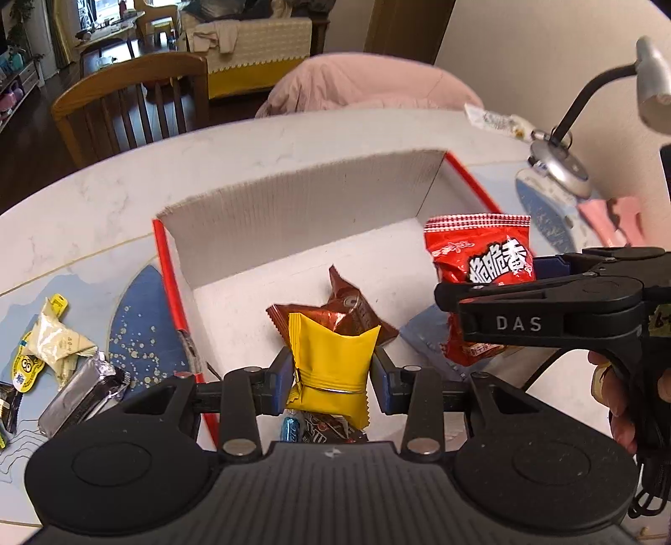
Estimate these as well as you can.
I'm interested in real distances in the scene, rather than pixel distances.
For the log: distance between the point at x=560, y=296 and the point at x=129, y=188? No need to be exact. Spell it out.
Four hundred fifty-six millimetres.
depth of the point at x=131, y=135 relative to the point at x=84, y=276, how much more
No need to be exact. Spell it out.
Four hundred twenty-two millimetres.
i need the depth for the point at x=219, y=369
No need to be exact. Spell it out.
Two hundred fifty millimetres.
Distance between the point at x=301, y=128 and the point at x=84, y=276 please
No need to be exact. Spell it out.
Three hundred seventy-two millimetres.
